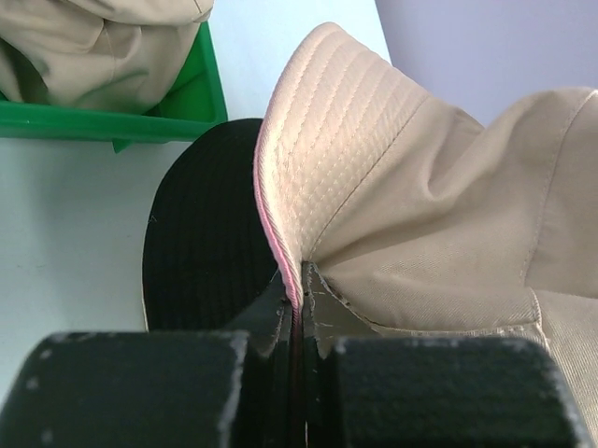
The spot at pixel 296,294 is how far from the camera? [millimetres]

The spot at pixel 296,294 sits about 105 millimetres away.

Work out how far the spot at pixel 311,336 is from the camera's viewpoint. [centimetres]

Estimated at 7.7 centimetres.

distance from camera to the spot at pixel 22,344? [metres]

Roughly 0.205 metres from the viewpoint.

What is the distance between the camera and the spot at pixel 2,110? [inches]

About 6.4 inches from the camera.

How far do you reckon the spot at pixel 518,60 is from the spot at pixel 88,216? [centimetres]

~67.9 centimetres

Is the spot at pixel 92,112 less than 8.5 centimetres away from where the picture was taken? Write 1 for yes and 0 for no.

0

